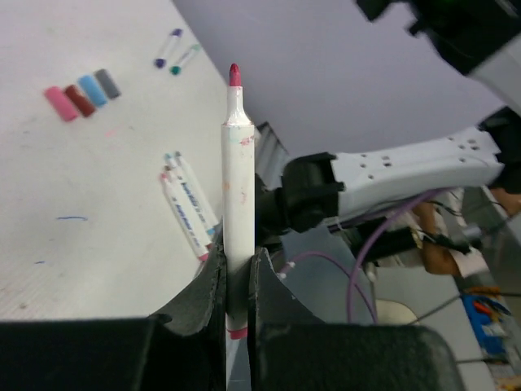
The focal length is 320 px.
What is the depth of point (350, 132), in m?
0.691
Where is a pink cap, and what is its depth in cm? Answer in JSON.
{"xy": [54, 95], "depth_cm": 28.3}
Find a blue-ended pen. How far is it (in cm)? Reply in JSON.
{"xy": [167, 49], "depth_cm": 48.2}
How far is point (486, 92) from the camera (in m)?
0.596
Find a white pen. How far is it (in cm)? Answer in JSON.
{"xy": [238, 129], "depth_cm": 10.8}
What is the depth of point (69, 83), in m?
0.308
